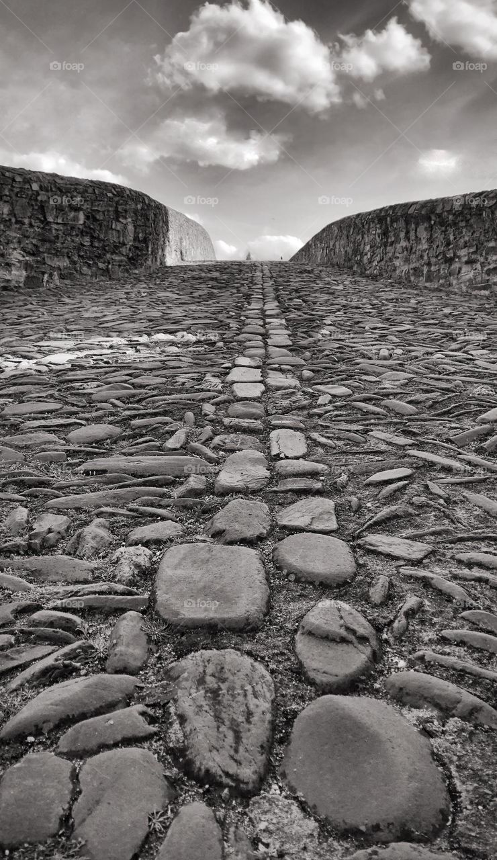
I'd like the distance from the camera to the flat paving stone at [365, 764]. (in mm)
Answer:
Roughly 777 mm.
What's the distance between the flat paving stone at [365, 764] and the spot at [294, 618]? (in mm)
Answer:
Roughly 288 mm.
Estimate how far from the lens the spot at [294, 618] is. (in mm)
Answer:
About 1033 mm from the camera.
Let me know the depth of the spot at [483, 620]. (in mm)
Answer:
About 998 mm from the camera.
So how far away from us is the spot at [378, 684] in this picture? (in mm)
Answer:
Approximately 893 mm.
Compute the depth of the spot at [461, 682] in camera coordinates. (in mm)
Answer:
882 mm, roughly.
